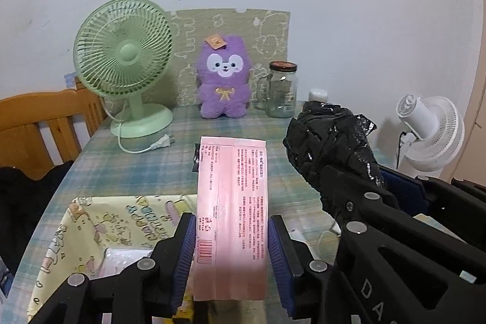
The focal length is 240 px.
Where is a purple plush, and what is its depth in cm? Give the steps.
Position in the image: (223, 68)
Endpoints: (198, 77), (248, 75)
Size in the image = sqrt((248 - 198)^2 + (77 - 75)^2) = 50 px
True size: about 12.8 cm
Distance from the camera = focal length * true size / size in the image = 240 * 12.8 / 50 = 61.4 cm
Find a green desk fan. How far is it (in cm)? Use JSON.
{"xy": [125, 42], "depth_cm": 38.5}
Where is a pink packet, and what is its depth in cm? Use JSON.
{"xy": [230, 269], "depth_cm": 11.1}
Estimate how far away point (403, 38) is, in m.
0.606
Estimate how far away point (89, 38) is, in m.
0.353
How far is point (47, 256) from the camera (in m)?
0.163
